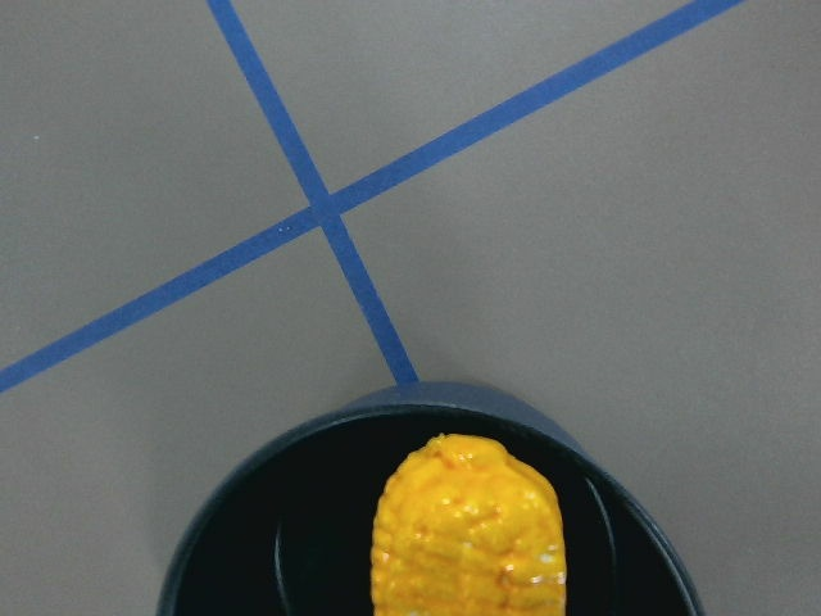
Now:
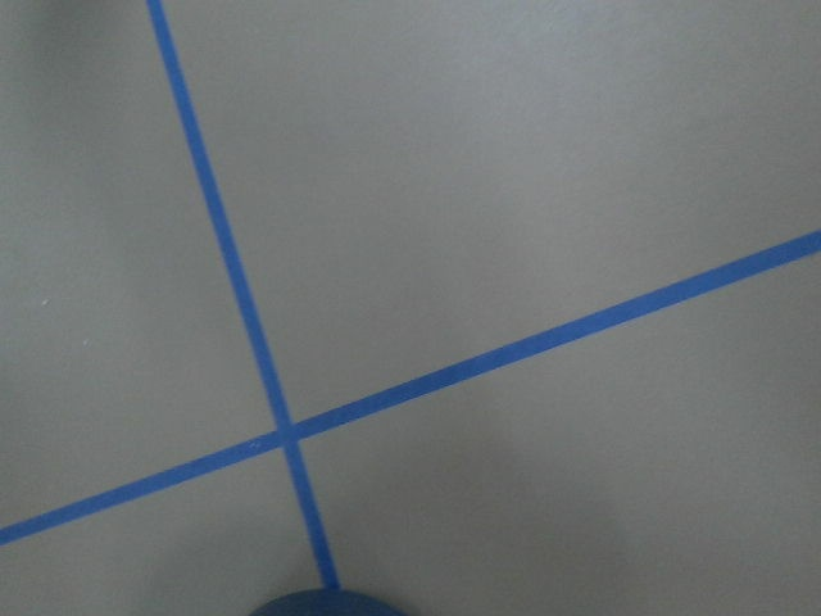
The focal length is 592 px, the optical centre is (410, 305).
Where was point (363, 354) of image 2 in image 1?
[410, 95]
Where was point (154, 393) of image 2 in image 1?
[140, 187]
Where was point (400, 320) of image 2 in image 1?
[454, 43]
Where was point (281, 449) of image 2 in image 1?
[317, 231]
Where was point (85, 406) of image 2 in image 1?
[49, 218]
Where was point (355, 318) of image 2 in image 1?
[395, 51]
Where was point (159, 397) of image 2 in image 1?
[148, 191]
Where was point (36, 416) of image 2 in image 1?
out of view
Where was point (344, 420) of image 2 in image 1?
[395, 181]
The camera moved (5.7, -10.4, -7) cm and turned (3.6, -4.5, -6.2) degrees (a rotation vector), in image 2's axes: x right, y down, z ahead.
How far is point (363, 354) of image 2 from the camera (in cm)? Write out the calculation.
Same point in image 1: (410, 95)
Lens distortion: small
Corrected for the turn = (410, 95) rotated by (-3.6, 4.5, 6.2) degrees = (476, 139)
Disparity in y = 139 - 354 = -215 px
Pixels from centre = 139 - 305 = -166 px
Depth = (focal length * move down - pixels from centre * move ahead) / disparity = (592 * (-10.4) - (-166) * (-7)) / (-215) = (-6156.8 - 1162) / (-215) = -7318.8 / (-215) = 34.0 cm
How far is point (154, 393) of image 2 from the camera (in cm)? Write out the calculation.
Same point in image 1: (140, 187)
Lens distortion: small
Corrected for the turn = (140, 187) rotated by (-3.6, 4.5, 6.2) degrees = (209, 203)
Disparity in y = 203 - 393 = -190 px
Pixels from centre = 203 - 305 = -102 px
Depth = (focal length * move down - pixels from centre * move ahead) / disparity = (592 * (-10.4) - (-102) * (-7)) / (-190) = (-6156.8 - 714) / (-190) = -6870.8 / (-190) = 36.2 cm
